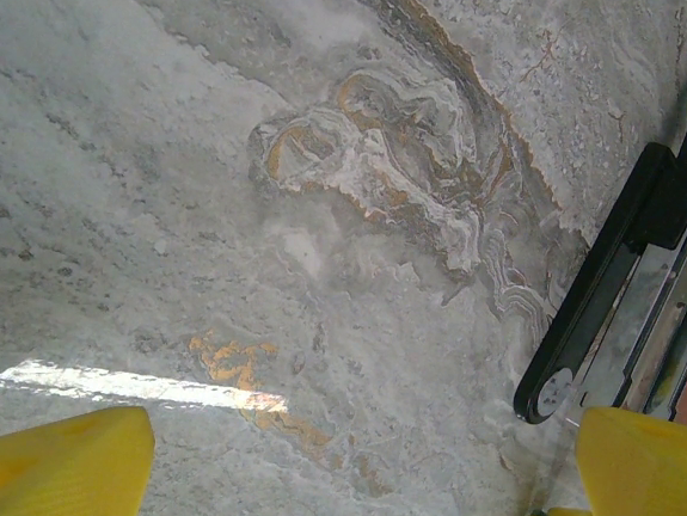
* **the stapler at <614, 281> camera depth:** 0.225 metres.
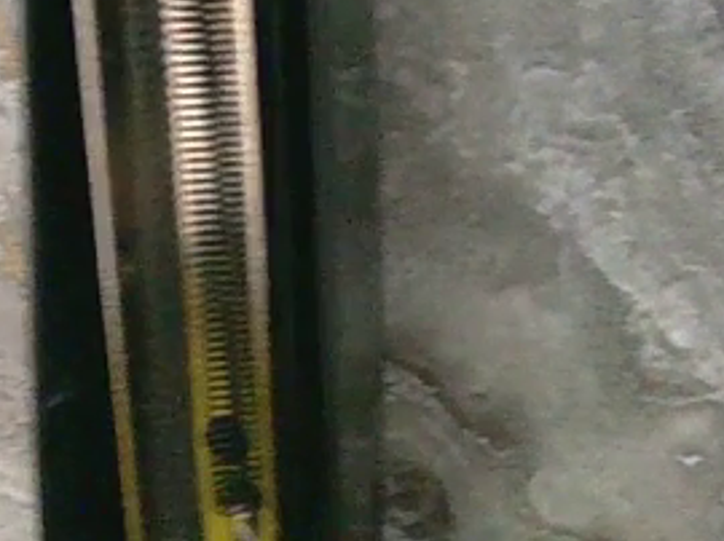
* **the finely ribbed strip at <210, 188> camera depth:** 0.074 metres.
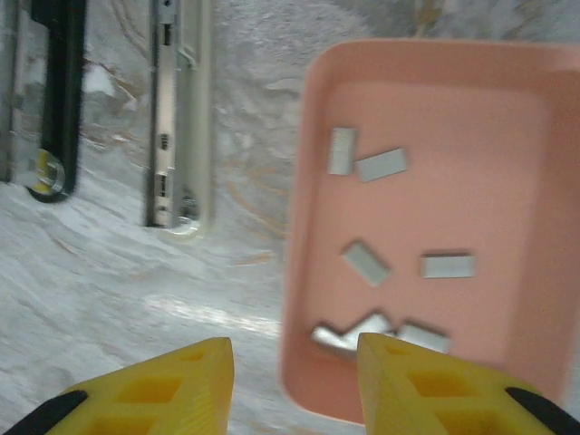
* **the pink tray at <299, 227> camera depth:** 0.197 metres.
